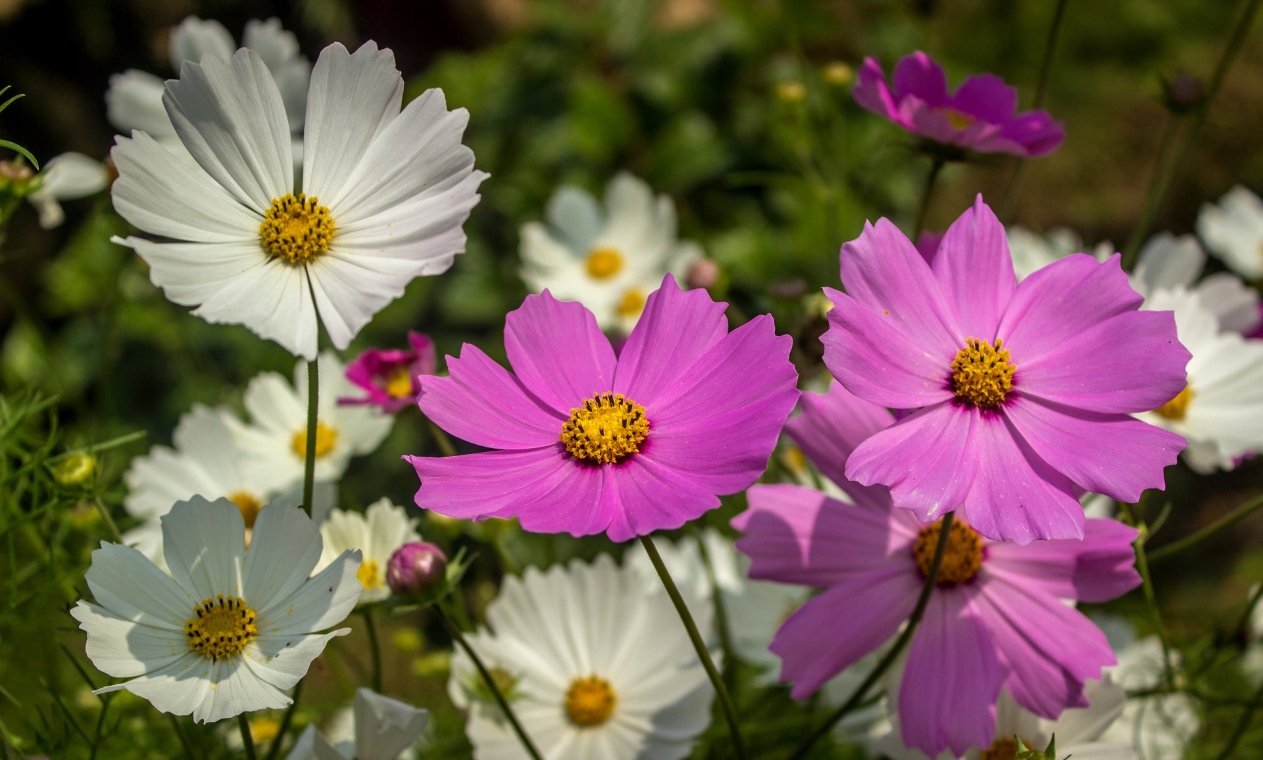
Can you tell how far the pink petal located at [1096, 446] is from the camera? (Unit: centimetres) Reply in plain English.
The z-distance from the camera to the pink petal located at [1096, 446] is 26.5cm.

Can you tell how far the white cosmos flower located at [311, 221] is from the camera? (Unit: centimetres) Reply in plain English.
The z-distance from the camera to the white cosmos flower located at [311, 221] is 28.0cm.

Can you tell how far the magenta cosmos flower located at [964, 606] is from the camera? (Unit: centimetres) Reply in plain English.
The z-distance from the camera to the magenta cosmos flower located at [964, 606] is 29.2cm.

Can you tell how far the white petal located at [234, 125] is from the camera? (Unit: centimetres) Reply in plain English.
The z-distance from the camera to the white petal located at [234, 125] is 27.8cm.

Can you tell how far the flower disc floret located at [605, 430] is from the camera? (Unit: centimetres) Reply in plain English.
The z-distance from the camera to the flower disc floret located at [605, 430] is 27.5cm.

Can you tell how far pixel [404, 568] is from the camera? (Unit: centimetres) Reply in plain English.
The z-distance from the camera to pixel [404, 568] is 27.9cm.

